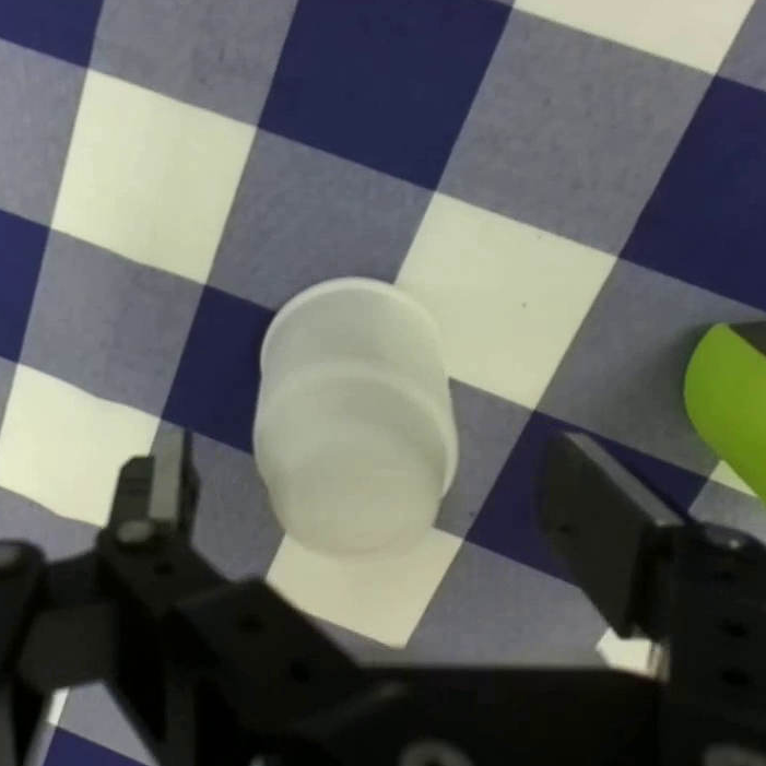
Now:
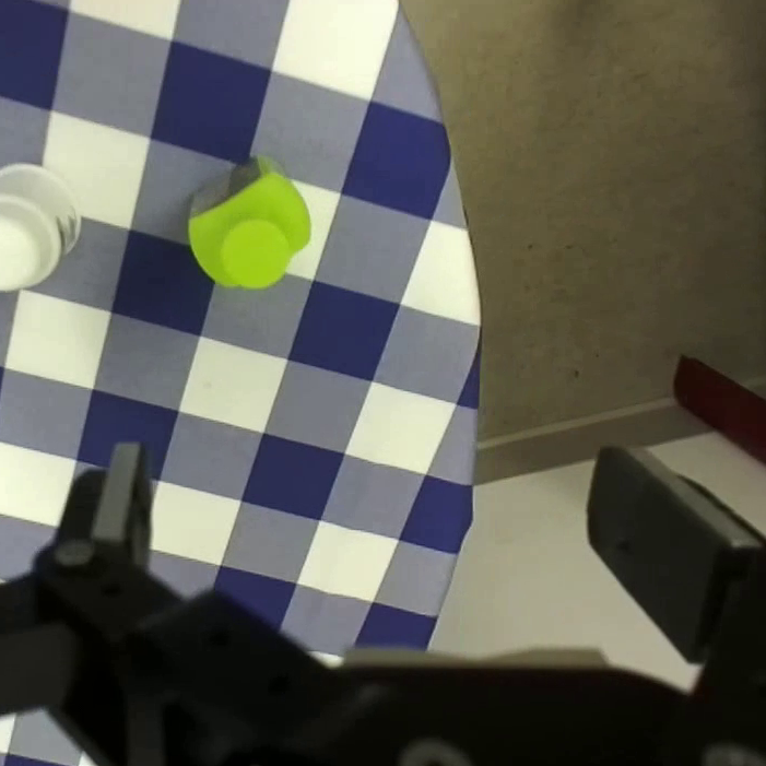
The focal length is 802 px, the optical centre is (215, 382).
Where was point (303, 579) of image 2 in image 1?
out of view
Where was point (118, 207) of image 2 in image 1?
[522, 366]
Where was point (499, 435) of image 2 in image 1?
out of view
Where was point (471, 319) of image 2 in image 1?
out of view
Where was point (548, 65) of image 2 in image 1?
out of view
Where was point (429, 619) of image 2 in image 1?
out of view
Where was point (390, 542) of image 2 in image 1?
out of view
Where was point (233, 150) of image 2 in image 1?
out of view
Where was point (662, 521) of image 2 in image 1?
on the gripper
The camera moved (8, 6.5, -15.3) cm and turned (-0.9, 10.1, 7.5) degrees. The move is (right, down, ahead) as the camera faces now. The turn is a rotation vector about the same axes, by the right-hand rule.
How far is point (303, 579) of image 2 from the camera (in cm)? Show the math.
In image 1: out of view, so can't triangulate
Estimated depth ≈ 43.1 cm
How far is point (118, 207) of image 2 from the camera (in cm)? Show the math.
In image 1: (522, 366)
Lens distortion: small
Without the rotation = (522, 366) rotated by (0.9, -10.1, -7.5) degrees = (364, 325)
Shift in x = 364 − 118 = 246 px
Pixels from centre = 364 − 215 = 149 px
Depth = (focal length × move right − pixels from centre × move ahead) ÷ shift = (802 × 8 − 149 × (-15.3)) ÷ 246 = (6416 − (-2279.7)) ÷ 246 = 8695.7 ÷ 246 = 35.3 cm
